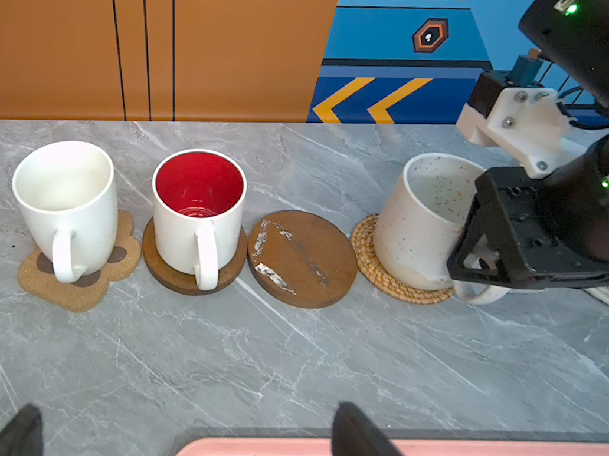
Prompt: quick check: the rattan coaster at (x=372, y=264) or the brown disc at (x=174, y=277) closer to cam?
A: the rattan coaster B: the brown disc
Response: B

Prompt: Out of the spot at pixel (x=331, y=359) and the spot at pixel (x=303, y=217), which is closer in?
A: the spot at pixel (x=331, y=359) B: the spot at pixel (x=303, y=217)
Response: A

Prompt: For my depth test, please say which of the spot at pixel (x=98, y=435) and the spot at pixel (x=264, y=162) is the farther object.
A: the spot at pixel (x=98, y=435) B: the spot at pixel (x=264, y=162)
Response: B

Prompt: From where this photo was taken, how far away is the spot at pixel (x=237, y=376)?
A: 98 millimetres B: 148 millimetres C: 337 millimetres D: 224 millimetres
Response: C

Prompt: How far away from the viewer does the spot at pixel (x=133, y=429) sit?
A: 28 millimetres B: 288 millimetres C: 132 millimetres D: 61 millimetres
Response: B

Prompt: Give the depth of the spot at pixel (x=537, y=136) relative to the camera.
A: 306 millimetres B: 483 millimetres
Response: A

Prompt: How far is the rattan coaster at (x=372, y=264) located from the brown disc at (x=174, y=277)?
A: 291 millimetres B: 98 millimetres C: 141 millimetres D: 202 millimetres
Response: D

